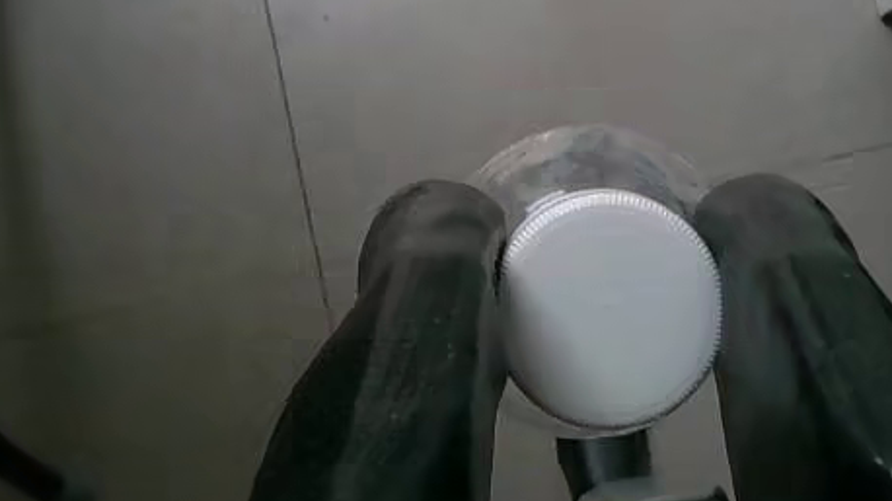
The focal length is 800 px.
1. The white cap — depth? Measure in centimeters.
Its depth is about 9 cm.
2. Could a parallel gripper set to 5.7 cm close around the white cap? Answer yes or no.
yes
